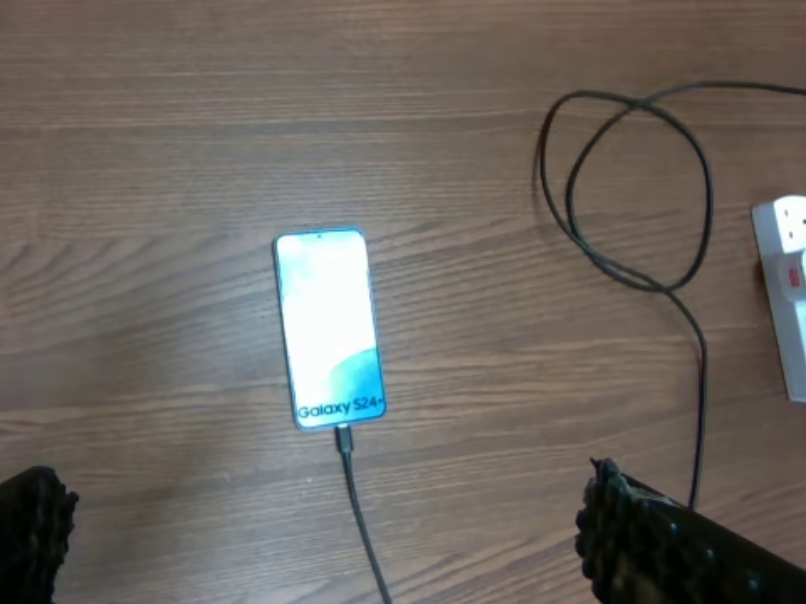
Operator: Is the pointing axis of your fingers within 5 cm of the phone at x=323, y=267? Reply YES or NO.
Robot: NO
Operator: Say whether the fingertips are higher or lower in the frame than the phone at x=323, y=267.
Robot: lower
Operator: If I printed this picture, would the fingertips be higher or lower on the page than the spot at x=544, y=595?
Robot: higher
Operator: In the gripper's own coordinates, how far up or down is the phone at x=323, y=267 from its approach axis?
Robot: 9.8 cm down
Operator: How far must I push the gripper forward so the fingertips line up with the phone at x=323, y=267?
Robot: about 34.3 cm
